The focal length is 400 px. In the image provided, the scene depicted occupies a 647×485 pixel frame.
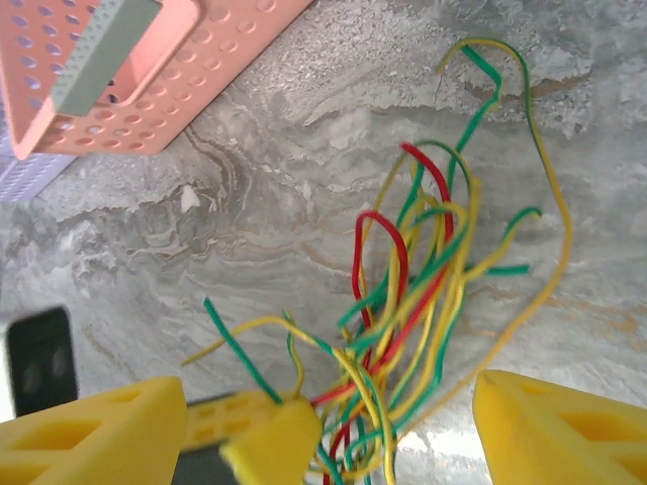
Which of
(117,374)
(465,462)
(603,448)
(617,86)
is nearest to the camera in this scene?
(603,448)

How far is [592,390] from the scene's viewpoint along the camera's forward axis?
5.04 inches

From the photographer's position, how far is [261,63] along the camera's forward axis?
0.215 m

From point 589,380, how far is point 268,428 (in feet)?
0.360

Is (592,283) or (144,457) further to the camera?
(592,283)

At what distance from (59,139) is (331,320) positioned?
173 millimetres

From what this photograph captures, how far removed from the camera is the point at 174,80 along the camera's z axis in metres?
0.202

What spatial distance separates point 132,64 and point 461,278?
0.918ft

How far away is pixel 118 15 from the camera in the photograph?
0.144 metres

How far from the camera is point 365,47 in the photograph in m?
0.175

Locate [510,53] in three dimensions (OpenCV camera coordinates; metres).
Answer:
(0.065, -0.067, 0.138)

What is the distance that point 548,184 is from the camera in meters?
0.133

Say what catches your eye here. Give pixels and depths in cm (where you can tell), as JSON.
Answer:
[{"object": "pink basket", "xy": [202, 62], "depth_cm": 19.8}, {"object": "cables", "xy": [424, 293]}]

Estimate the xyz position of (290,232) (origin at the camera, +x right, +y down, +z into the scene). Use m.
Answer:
(-0.018, -0.005, 0.209)

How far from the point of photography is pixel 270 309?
221 millimetres

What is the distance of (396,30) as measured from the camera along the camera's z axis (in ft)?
0.540

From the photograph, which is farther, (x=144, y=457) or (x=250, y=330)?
(x=250, y=330)

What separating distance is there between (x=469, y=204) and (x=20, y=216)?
1.852ft
